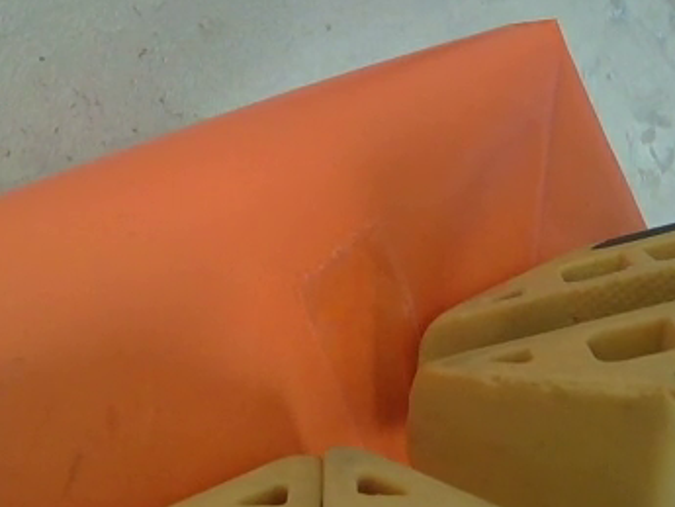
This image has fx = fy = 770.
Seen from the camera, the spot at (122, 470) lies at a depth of 3.4 inches.
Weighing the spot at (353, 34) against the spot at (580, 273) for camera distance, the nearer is the spot at (580, 273).
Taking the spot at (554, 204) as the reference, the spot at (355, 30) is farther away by 7.3 inches.
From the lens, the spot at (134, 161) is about 3.8 inches away.
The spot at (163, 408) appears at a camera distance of 3.5 inches.
